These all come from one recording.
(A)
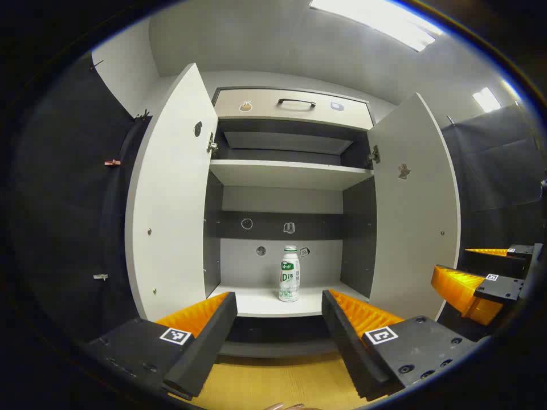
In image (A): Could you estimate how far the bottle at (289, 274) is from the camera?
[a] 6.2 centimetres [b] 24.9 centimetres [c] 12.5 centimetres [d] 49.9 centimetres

d

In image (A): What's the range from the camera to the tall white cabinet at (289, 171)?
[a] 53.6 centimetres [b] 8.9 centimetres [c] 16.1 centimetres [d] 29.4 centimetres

a

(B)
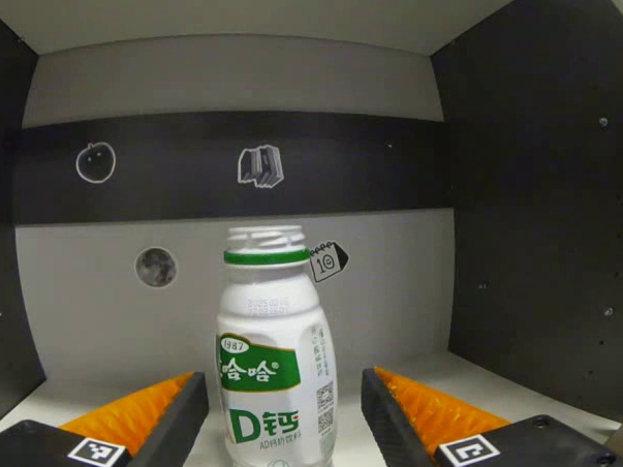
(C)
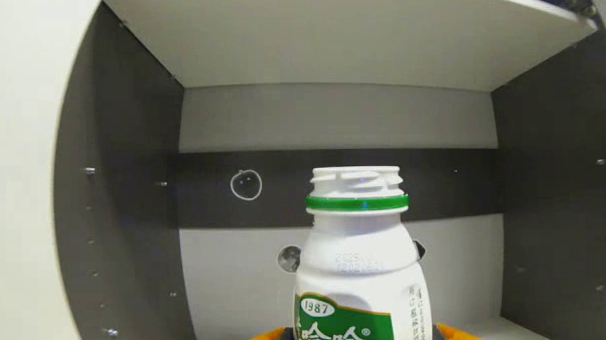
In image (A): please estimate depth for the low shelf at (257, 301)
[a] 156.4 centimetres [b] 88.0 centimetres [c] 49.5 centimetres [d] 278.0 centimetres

c

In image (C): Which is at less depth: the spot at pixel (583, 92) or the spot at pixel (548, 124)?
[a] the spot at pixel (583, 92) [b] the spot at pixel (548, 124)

a

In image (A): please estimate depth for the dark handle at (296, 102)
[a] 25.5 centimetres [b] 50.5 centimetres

b

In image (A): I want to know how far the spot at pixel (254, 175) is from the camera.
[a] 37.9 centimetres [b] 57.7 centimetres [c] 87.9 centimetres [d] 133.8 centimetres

b

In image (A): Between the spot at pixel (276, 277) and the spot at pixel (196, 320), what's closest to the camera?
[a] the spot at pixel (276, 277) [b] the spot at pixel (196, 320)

b

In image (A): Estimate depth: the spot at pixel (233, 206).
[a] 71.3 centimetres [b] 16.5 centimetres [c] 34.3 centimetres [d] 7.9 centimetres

a

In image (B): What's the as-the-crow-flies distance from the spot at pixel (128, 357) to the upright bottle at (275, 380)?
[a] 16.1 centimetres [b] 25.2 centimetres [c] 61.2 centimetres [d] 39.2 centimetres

b

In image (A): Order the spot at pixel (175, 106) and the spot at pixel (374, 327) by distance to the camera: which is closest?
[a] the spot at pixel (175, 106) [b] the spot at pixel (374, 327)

b

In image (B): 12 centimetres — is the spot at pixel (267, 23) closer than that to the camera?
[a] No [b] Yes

a

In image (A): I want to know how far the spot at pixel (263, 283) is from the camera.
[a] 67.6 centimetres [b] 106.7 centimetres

a

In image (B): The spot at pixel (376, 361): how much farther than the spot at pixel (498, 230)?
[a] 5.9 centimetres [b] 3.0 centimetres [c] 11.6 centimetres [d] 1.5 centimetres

a

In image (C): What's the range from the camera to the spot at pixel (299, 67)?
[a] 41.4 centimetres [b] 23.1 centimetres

a

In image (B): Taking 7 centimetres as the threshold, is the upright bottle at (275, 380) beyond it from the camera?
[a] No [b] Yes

b

